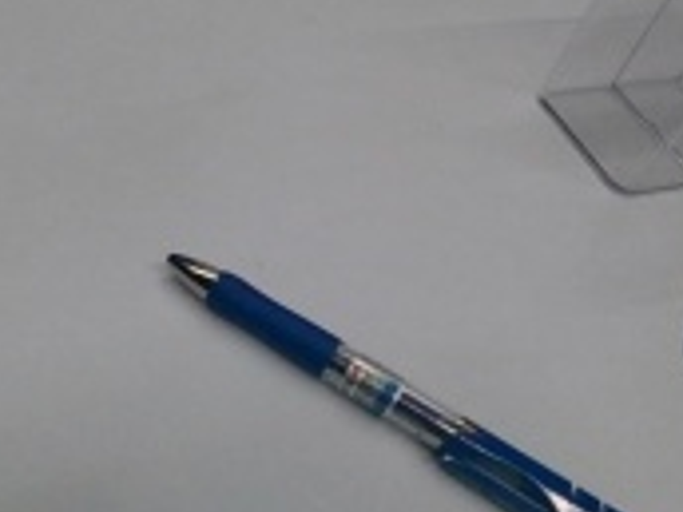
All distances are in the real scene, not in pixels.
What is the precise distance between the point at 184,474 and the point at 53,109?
0.136 metres

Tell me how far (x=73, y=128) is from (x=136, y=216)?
1.66 inches

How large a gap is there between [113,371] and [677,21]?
8.91 inches

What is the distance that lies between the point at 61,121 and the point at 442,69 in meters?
0.161

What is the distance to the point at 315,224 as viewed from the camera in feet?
0.929

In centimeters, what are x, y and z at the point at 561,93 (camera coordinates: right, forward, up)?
(8.9, 36.4, 6.8)

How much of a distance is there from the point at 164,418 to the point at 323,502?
4.5 cm

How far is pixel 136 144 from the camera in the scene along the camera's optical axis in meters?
0.282

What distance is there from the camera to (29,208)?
252mm

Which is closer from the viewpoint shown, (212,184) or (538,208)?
(212,184)

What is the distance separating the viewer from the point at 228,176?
28.6cm

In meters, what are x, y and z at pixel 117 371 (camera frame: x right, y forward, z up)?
(-0.060, 0.227, -0.031)

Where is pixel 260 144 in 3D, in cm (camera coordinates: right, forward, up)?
(-2.9, 29.9, 3.9)

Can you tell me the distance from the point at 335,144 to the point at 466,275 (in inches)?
2.63

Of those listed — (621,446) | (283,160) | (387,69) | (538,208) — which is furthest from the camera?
(387,69)

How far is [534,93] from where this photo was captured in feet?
1.205

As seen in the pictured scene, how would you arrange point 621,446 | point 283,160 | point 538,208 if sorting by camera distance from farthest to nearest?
point 538,208, point 283,160, point 621,446

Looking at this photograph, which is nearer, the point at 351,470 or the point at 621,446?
the point at 351,470

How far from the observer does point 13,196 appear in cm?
25.3

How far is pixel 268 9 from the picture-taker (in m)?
0.355

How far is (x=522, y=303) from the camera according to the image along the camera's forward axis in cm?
28.7

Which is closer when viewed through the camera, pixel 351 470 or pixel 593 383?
pixel 351 470

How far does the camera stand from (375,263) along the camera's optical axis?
0.280 m
